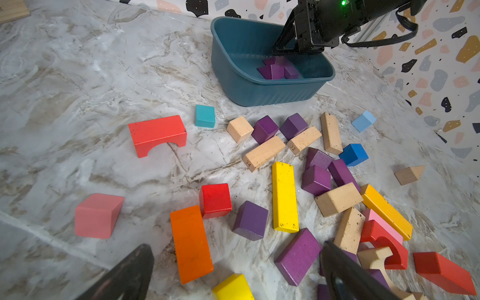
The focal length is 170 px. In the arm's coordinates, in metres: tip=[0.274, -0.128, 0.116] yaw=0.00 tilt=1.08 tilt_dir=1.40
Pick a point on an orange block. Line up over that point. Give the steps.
Orange block: at (194, 258)
Going straight down, the gripper lands at: (213, 257)
Offset right in the image ≈ -0.017 m
Offset up in the image ≈ -0.001 m
Image right, in the arm's axes = (cos(yaw), sin(yaw)) = (cos(0.00), sin(0.00)) = (1.000, 0.000)
Image up, in the arm's axes = (-sin(yaw), cos(yaw)) = (0.000, 1.000)
Move = offset right × image right + offset up × image up = -0.017 × (1.000, 0.000) + (-0.001) × (0.000, 1.000) = (-0.017, -0.001) m
Target = tip + move = (0.274, -0.128) + (-0.017, -0.001) = (0.257, -0.129) m
Distance to move = √((-0.017)² + (-0.001)²) = 0.017 m
Already lined up (within 0.02 m)? 0.017 < 0.02, so yes
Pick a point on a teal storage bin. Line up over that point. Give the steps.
Teal storage bin: at (244, 39)
Going straight down, the gripper lands at: (213, 257)
Offset right in the image ≈ 0.029 m
Offset up in the image ≈ 0.358 m
Image right, in the arm's axes = (cos(yaw), sin(yaw)) = (cos(0.00), sin(0.00)) = (1.000, 0.000)
Image up, in the arm's axes = (-sin(yaw), cos(yaw)) = (0.000, 1.000)
Move = offset right × image right + offset up × image up = 0.029 × (1.000, 0.000) + 0.358 × (0.000, 1.000) = (0.029, 0.358) m
Target = tip + move = (0.274, -0.128) + (0.029, 0.358) = (0.303, 0.230) m
Distance to move = √(0.029² + 0.358²) = 0.359 m
Already lined up (within 0.02 m)? 0.359 ≥ 0.02, so no
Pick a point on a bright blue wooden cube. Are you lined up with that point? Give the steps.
Bright blue wooden cube: at (354, 155)
Going straight down, the gripper lands at: (213, 257)
Offset right in the image ≈ 0.236 m
Offset up in the image ≈ 0.149 m
Image right, in the arm's axes = (cos(yaw), sin(yaw)) = (cos(0.00), sin(0.00)) = (1.000, 0.000)
Image up, in the arm's axes = (-sin(yaw), cos(yaw)) = (0.000, 1.000)
Move = offset right × image right + offset up × image up = 0.236 × (1.000, 0.000) + 0.149 × (0.000, 1.000) = (0.236, 0.149) m
Target = tip + move = (0.274, -0.128) + (0.236, 0.149) = (0.510, 0.021) m
Distance to move = √(0.236² + 0.149²) = 0.279 m
Lined up (within 0.02 m)? 0.279 ≥ 0.02, so no
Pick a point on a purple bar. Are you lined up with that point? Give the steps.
Purple bar: at (294, 263)
Going straight down, the gripper lands at: (213, 257)
Offset right in the image ≈ 0.095 m
Offset up in the image ≈ -0.002 m
Image right, in the arm's axes = (cos(yaw), sin(yaw)) = (cos(0.00), sin(0.00)) = (1.000, 0.000)
Image up, in the arm's axes = (-sin(yaw), cos(yaw)) = (0.000, 1.000)
Move = offset right × image right + offset up × image up = 0.095 × (1.000, 0.000) + (-0.002) × (0.000, 1.000) = (0.095, -0.002) m
Target = tip + move = (0.274, -0.128) + (0.095, -0.002) = (0.369, -0.130) m
Distance to move = √(0.095² + (-0.002)²) = 0.095 m
Lined up (within 0.02 m)? 0.095 ≥ 0.02, so no
